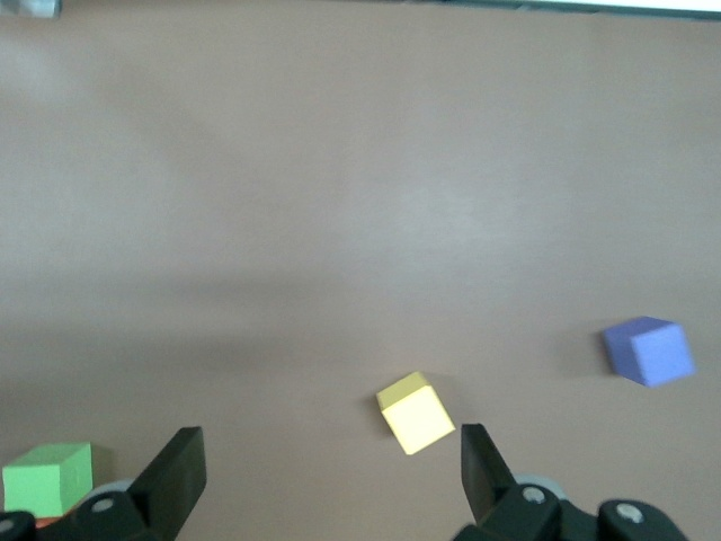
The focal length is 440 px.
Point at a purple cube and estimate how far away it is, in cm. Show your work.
Location: (648, 351)
Edge pixels: (637, 318), (659, 385)
Span in the image = √((659 − 637)² + (385 − 318)²) = 71 px
True span ≈ 8.2 cm
Distance from the camera = focal length × true span ÷ span in the image = 440 × 8.2 ÷ 71 = 50.8 cm
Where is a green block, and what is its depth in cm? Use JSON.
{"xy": [49, 479], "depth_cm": 47.6}
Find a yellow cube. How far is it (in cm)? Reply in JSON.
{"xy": [416, 414], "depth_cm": 48.9}
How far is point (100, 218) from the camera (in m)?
0.524
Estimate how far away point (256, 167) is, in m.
0.528
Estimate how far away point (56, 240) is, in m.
0.524
